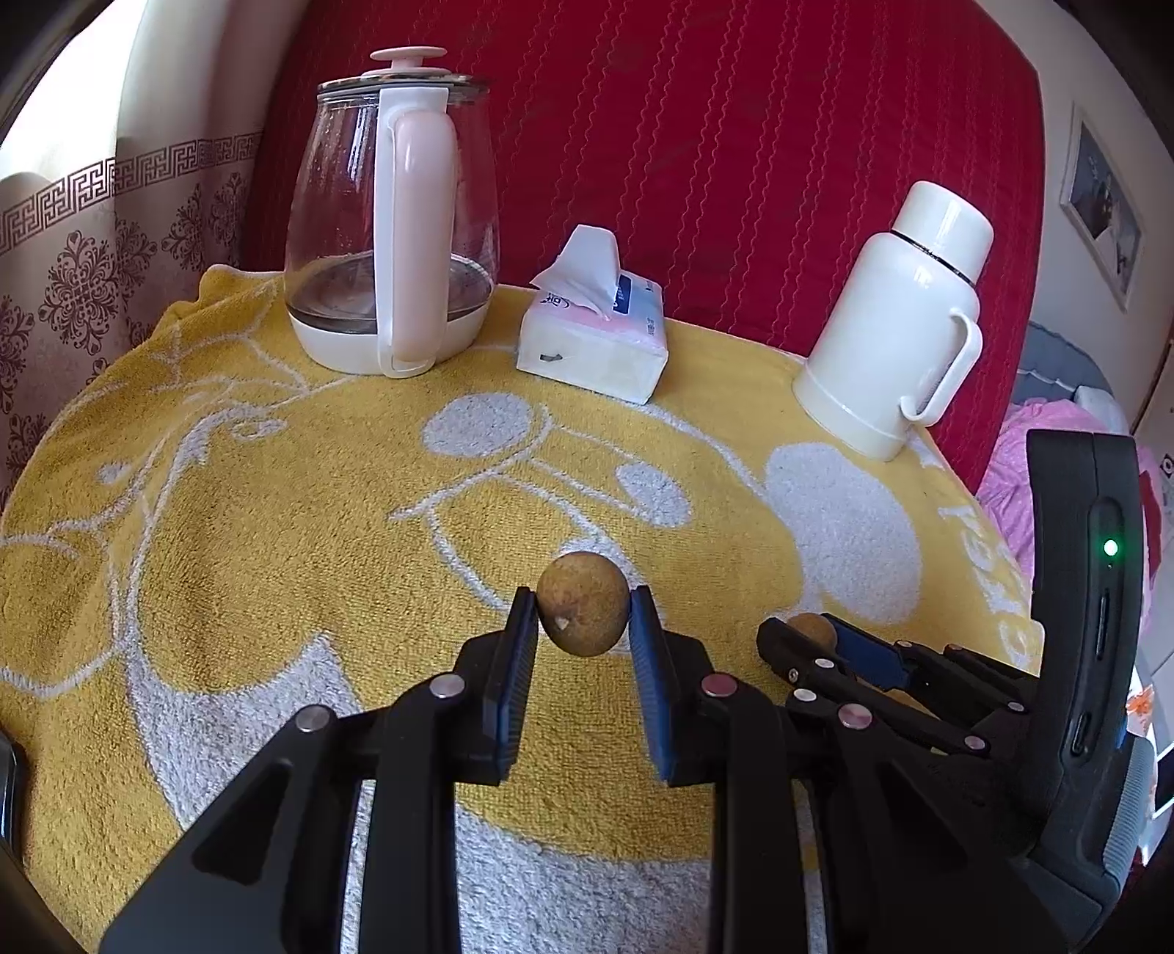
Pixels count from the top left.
> Which side of the frame should the arm head for if it wants to touch the yellow towel @ x=238, y=534: left or right? Format: JSON
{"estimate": "left"}
> Is it correct to say that the small brown fruit @ x=580, y=588 sits farther from the camera than the tissue pack @ x=585, y=339? Format: JSON
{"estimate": "no"}
> If a gripper can open just wide enough to grasp the tissue pack @ x=585, y=339, can it open wide enough to grasp the small brown fruit @ x=580, y=588? Format: JSON
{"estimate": "yes"}
> If a banner gradually covered the image from the top down, which of the tissue pack @ x=585, y=339 or the small brown fruit @ x=580, y=588 would be hidden first? Format: JSON
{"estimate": "the tissue pack"}
> Judging sizes from this photo as if everything were the same distance away, would you overestimate or underestimate the size of the tissue pack @ x=585, y=339 relative to the small brown fruit @ x=580, y=588? Format: JSON
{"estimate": "underestimate"}
> Relative to the yellow towel @ x=238, y=534, is steering to the left a move toward or away from it? Format: JSON
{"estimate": "toward"}
